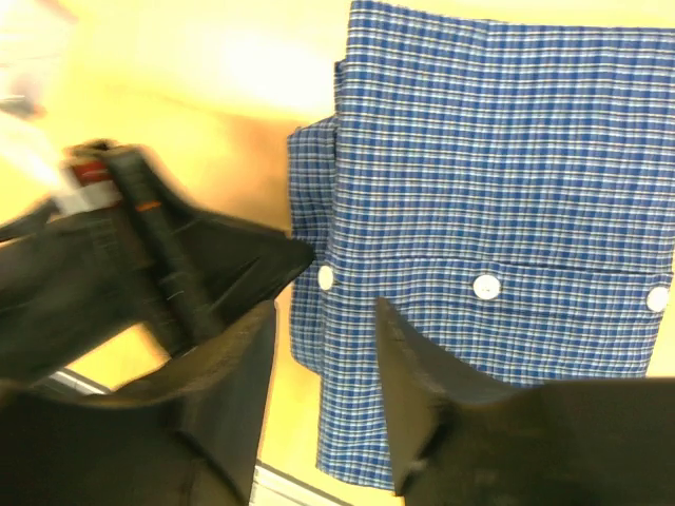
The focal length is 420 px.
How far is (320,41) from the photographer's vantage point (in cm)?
26.6

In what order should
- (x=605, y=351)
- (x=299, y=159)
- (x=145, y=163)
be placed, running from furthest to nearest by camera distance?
1. (x=299, y=159)
2. (x=605, y=351)
3. (x=145, y=163)

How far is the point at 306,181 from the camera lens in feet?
0.85

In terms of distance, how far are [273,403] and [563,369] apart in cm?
21.0

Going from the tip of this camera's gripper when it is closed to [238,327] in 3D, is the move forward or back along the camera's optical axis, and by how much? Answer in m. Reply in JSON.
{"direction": "back", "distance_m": 0.034}

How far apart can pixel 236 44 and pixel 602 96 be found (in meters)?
0.22

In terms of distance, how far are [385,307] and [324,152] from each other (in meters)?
0.14

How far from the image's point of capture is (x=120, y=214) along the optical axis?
16.4 centimetres

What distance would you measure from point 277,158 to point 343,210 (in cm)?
10.8

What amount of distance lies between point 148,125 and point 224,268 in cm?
16.1

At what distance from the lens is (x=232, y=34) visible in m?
0.28

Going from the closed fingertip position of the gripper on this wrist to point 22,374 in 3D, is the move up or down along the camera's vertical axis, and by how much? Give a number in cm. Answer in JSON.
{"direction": "down", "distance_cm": 2.5}

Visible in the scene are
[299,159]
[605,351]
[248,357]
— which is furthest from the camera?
[299,159]

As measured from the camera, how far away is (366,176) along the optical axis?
0.19 metres

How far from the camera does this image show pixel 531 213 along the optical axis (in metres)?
0.20

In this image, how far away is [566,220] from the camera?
0.20 metres

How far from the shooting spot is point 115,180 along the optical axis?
160mm

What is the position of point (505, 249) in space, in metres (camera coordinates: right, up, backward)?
(0.084, 0.003, -0.210)

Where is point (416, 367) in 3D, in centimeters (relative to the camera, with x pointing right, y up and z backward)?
(1.6, -2.3, -8.5)

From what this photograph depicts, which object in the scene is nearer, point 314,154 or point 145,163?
point 145,163

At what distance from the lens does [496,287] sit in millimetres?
212

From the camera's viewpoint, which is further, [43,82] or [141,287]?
[43,82]

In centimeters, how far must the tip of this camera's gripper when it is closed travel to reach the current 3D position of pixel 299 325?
13.5

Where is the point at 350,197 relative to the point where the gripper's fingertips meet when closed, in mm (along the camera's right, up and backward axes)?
(10, 47, -48)

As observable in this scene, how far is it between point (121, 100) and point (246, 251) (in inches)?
7.08

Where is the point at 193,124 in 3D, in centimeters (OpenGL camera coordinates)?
(-10.3, 9.3, -29.3)

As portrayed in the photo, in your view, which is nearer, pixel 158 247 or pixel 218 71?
pixel 158 247
